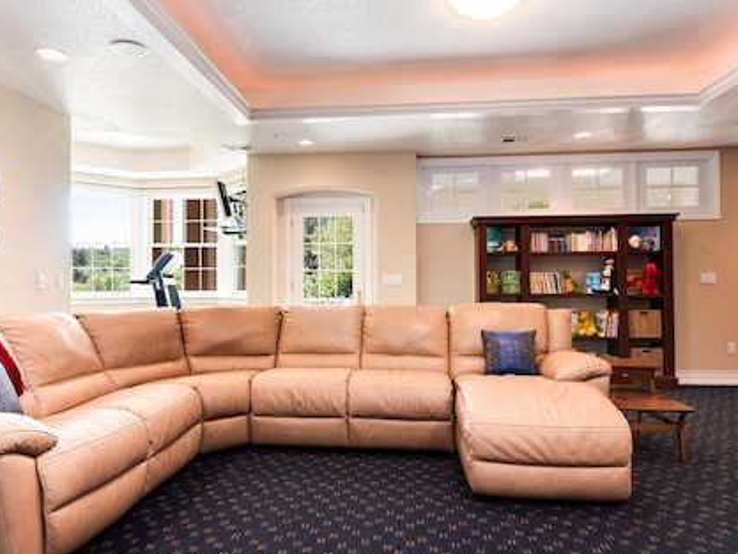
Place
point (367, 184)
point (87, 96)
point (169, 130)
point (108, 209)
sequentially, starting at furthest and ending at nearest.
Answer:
point (108, 209) > point (367, 184) > point (169, 130) > point (87, 96)

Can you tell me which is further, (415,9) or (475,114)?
(475,114)

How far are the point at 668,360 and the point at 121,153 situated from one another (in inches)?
273

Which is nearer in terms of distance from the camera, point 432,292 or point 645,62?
point 645,62

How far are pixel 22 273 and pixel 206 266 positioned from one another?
318 cm

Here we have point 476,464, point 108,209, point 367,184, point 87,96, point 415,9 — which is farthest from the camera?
point 108,209

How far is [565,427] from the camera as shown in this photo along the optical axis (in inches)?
96.7

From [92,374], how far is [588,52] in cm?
402

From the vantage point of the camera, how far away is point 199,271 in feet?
22.9

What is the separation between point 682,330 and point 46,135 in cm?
651

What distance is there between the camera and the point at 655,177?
18.2 ft

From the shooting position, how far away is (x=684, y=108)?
4.05m

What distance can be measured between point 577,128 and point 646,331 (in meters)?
2.29

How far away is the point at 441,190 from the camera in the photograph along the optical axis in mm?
5719

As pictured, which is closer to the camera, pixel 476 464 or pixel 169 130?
pixel 476 464

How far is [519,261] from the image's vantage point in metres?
5.49

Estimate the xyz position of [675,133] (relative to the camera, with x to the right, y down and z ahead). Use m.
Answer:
(2.93, -1.38, 4.83)

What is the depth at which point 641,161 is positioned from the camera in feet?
18.1

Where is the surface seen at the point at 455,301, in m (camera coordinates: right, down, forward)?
(0.98, 0.28, 5.69)

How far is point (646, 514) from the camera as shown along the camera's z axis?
7.90 feet

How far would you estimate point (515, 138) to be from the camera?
194 inches

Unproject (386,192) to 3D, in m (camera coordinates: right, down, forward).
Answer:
(0.19, -0.94, 5.50)

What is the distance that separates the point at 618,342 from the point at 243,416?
3925 mm
